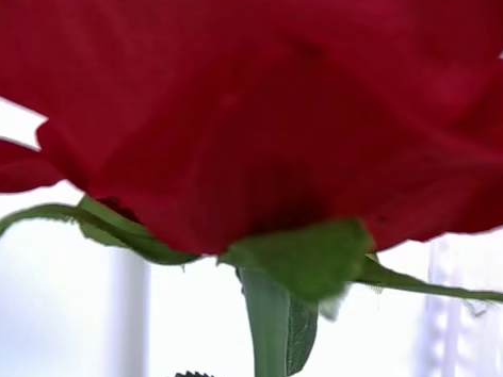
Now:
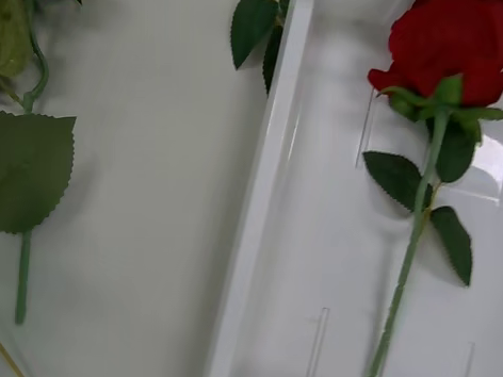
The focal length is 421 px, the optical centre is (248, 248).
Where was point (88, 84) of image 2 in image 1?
out of view
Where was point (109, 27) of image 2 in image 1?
out of view
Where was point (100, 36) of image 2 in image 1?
out of view
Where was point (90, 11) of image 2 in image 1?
out of view
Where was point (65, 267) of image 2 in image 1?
out of view
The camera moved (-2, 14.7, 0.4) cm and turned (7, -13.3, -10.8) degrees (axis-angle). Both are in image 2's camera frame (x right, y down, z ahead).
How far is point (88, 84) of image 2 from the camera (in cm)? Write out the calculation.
Same point in image 1: out of view, so can't triangulate
Depth by eye ≈ 31.4 cm
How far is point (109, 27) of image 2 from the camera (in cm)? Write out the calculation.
Same point in image 1: out of view, so can't triangulate
Depth by eye ≈ 31.4 cm
